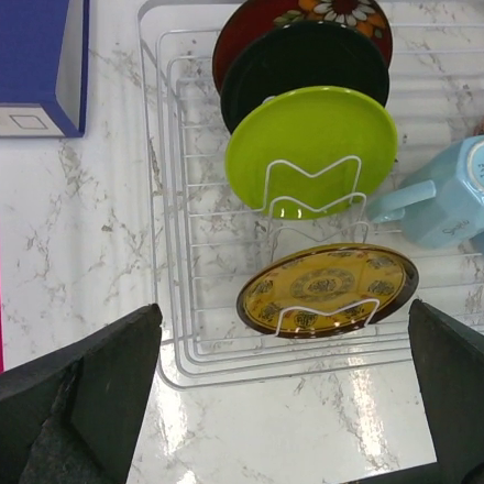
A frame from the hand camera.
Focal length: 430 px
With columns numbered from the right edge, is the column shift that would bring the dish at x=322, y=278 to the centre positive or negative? positive
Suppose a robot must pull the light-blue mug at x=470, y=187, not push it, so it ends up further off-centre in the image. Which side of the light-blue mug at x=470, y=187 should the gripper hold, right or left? right
